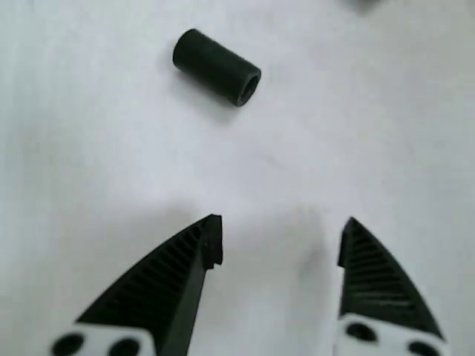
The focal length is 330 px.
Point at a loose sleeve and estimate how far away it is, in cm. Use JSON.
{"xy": [217, 67], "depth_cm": 13.3}
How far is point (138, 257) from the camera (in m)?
0.15
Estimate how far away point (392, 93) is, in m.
0.14
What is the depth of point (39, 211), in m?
0.15
